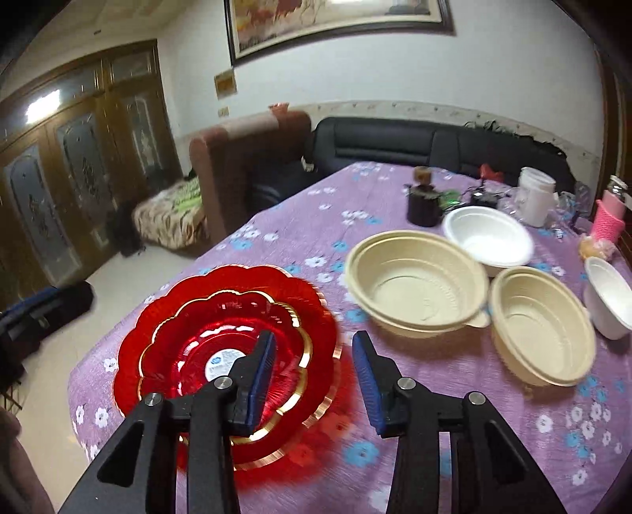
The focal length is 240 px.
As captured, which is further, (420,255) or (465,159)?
(465,159)

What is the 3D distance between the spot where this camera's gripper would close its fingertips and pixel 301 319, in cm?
7.1

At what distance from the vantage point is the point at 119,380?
5.54 inches

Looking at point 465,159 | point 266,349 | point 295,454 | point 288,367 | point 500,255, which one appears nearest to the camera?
point 266,349

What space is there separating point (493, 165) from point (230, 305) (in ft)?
4.892

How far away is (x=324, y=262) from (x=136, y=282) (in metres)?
2.034

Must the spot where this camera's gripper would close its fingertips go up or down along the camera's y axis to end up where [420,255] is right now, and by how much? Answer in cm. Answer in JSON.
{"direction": "up", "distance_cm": 5.8}

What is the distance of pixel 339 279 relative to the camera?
11.41 inches

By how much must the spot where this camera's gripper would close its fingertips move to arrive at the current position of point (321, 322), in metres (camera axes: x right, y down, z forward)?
(0.007, 0.002, 0.057)

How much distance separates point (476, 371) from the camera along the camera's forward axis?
16.9 cm

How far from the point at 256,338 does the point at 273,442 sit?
0.386 ft

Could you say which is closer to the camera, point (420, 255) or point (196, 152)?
point (420, 255)

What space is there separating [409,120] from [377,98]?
1.003 feet

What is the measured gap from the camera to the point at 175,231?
1.649m

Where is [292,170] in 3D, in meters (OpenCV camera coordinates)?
(-0.119, -0.666, 1.469)

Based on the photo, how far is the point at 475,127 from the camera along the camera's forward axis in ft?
3.542

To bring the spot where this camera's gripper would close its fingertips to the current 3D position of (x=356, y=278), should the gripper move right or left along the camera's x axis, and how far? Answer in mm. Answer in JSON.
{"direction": "right", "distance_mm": 41}

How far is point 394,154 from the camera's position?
1.280m

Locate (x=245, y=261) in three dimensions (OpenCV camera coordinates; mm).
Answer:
(-91, -16, 329)

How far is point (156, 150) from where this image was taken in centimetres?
233.5

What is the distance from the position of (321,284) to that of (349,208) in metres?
0.207

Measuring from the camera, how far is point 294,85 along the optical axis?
1525 millimetres

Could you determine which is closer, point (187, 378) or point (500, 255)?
point (187, 378)

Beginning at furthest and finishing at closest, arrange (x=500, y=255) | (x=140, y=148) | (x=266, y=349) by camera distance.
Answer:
(x=140, y=148), (x=500, y=255), (x=266, y=349)

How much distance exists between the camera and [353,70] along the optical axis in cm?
125.6

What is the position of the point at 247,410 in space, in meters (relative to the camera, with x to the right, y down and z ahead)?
(-0.020, 0.043, 0.066)

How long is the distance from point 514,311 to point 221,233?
1467 mm
